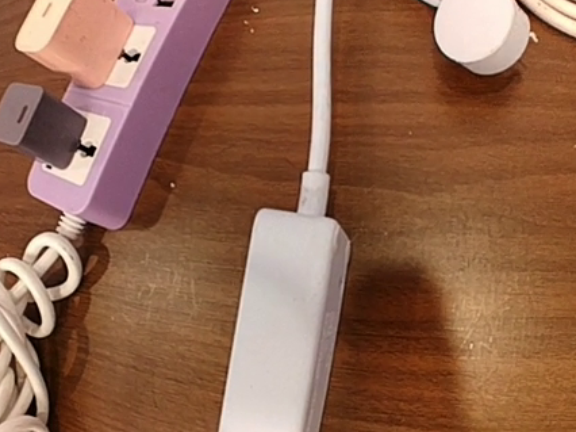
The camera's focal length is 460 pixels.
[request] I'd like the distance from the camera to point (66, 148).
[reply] 19 cm.
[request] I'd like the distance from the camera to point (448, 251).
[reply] 17 cm.
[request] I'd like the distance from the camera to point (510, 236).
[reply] 16 cm.
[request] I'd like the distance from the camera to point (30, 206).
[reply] 24 cm.
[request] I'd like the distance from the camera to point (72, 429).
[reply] 20 cm.
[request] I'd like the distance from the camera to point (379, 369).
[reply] 17 cm.
